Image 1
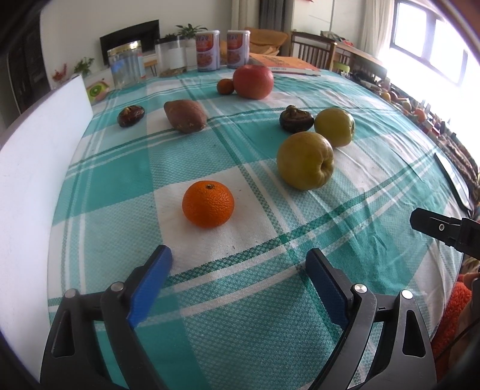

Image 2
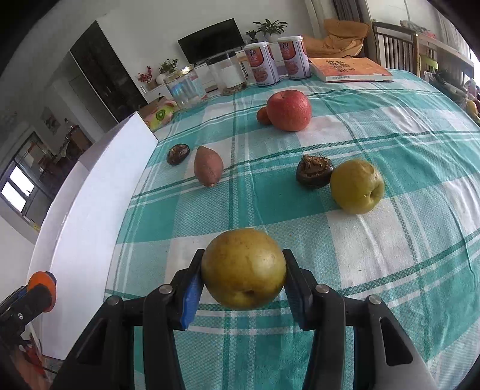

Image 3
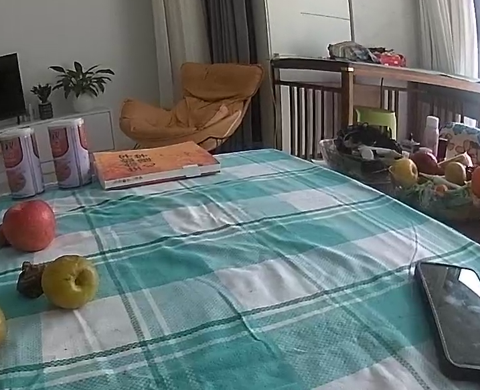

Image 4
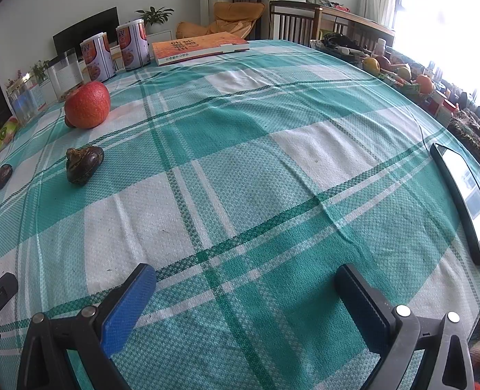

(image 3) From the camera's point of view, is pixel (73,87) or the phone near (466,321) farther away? pixel (73,87)
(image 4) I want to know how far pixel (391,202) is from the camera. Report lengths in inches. about 5.4 in
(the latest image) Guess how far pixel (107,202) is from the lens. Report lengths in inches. about 5.6 in
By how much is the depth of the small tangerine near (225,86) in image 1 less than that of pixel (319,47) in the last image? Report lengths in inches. 12.7 in
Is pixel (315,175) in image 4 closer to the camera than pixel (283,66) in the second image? yep
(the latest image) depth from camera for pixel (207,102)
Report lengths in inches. about 9.1 in
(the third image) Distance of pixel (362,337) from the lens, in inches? about 12.0 in
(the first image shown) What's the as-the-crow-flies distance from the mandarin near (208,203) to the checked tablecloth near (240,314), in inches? about 2.8 in
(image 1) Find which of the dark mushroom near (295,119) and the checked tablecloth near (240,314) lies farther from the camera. the dark mushroom
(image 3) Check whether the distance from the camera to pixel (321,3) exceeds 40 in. yep
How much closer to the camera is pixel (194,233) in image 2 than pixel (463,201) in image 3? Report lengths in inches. 19.5 in
